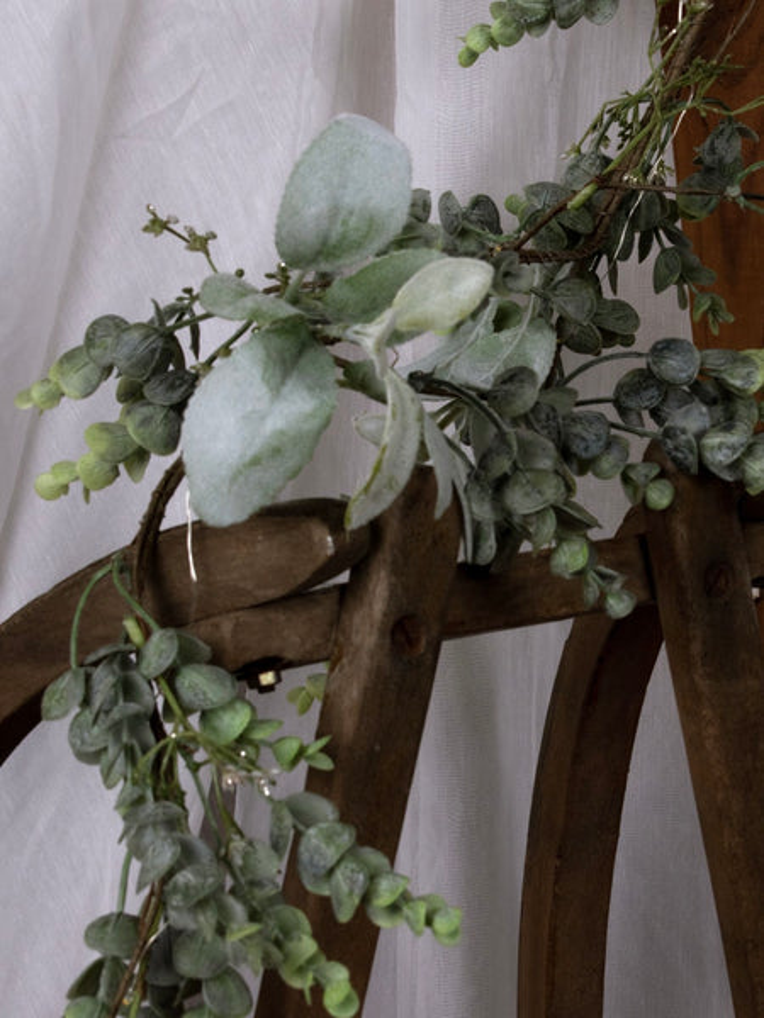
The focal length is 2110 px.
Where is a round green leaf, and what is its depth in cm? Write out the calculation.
Pixel: (343, 197)
Opposite edges: (299, 267), (386, 131)
Size in the image = sqrt((386 - 299)^2 + (267 - 131)^2) = 161 px
True size: about 5.8 cm
Distance = focal length * true size / size in the image = 2110 * 5.8 / 161 = 76.0 cm
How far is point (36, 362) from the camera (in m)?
1.02
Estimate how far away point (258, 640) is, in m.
0.86
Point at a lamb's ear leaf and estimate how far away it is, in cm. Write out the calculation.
Pixel: (257, 421)
Opposite edges: (202, 518), (306, 328)
Size in the image = sqrt((306 - 202)^2 + (518 - 328)^2) = 217 px
True size: about 7.5 cm
Distance = focal length * true size / size in the image = 2110 * 7.5 / 217 = 72.9 cm
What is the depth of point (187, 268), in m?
1.07
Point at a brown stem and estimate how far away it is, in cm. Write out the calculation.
Pixel: (153, 523)
Opposite edges: (133, 591), (179, 457)
Size in the image = sqrt((179 - 133)^2 + (591 - 457)^2) = 142 px
True size: about 5.8 cm
Distance = focal length * true size / size in the image = 2110 * 5.8 / 142 = 86.2 cm
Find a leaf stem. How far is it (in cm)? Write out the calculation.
Pixel: (80, 609)
Opposite edges: (70, 664), (104, 565)
Size in the image = sqrt((104 - 70)^2 + (664 - 565)^2) = 105 px
True size: about 4.3 cm
Distance = focal length * true size / size in the image = 2110 * 4.3 / 105 = 86.4 cm
